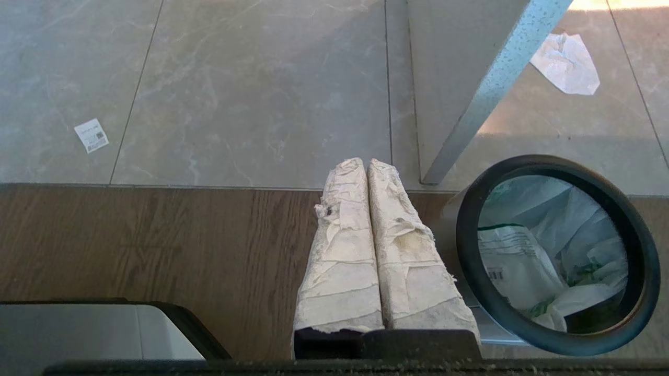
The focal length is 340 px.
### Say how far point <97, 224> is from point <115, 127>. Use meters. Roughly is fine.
0.24

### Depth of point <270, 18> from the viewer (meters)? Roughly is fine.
0.91

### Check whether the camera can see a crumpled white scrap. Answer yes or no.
Yes.

